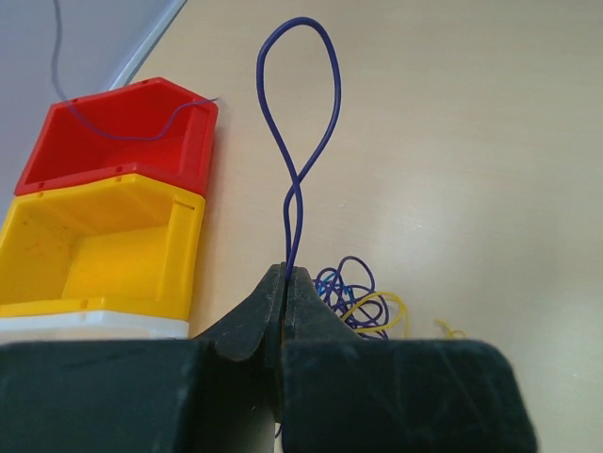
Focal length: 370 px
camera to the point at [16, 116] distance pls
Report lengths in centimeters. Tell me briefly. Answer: Somewhere near 43.8 centimetres.
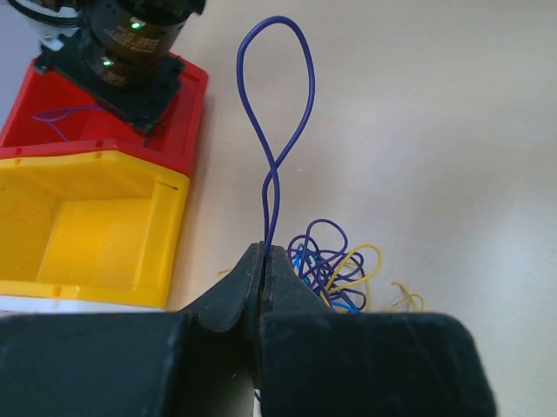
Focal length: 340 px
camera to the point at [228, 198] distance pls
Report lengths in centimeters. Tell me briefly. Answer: Somewhere near 33.1 centimetres.
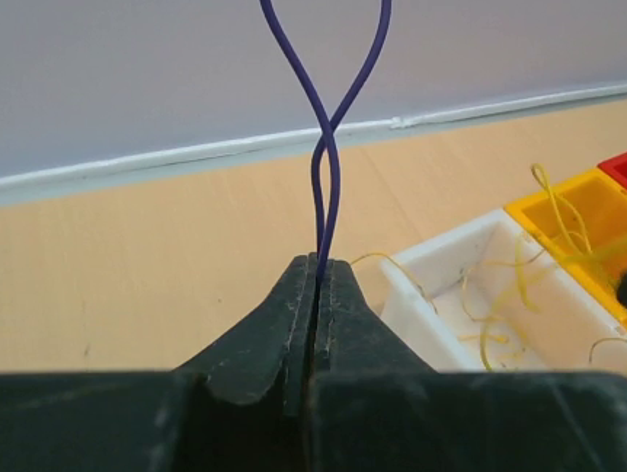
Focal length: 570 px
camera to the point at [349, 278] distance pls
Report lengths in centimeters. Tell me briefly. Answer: Somewhere near 12.5 centimetres.
